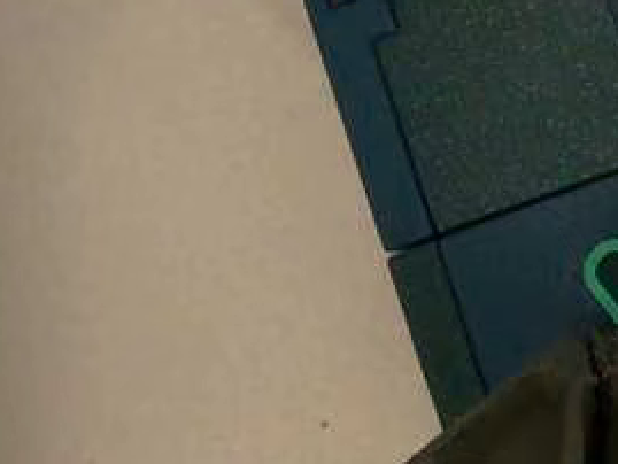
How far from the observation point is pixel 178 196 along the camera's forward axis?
0.27 m

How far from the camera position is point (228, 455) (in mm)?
269

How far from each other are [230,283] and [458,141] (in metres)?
0.11

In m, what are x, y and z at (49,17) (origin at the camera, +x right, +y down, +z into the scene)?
(-0.069, -0.060, 0.290)

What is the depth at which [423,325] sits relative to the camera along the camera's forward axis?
0.577 feet

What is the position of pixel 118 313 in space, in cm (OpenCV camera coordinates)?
(-4.9, 2.2, 28.2)

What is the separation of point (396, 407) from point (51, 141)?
4.81 inches

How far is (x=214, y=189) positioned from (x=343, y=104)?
0.304 ft

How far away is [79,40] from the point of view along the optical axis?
286mm

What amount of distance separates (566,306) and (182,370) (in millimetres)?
135

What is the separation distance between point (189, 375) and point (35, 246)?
59mm

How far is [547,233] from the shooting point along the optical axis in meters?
0.17

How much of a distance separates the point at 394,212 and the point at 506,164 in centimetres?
2.3

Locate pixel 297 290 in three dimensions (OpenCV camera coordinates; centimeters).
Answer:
(-0.2, 1.5, 25.8)

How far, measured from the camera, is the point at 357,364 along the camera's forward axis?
0.826ft

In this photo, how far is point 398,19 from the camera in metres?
0.18

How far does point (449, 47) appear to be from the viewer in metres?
0.17

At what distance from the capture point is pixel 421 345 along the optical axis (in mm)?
176
